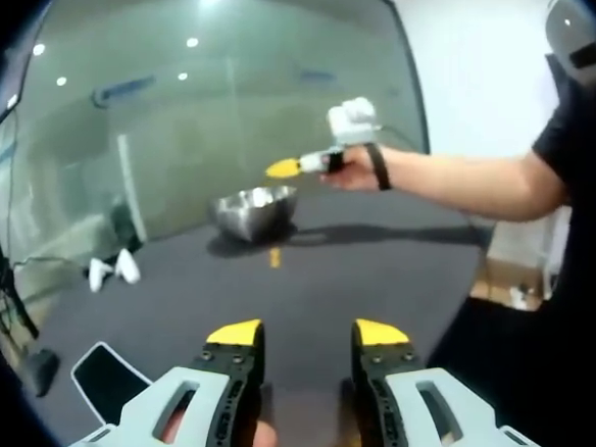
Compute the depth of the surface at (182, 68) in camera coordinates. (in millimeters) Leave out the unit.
529

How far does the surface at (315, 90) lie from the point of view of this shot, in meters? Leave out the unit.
0.834

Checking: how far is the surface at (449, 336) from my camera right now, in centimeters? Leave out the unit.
14.7

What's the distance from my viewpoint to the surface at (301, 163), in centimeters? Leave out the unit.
34.1

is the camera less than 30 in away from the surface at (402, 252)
Yep

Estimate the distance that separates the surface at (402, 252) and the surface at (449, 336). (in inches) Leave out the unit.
6.9

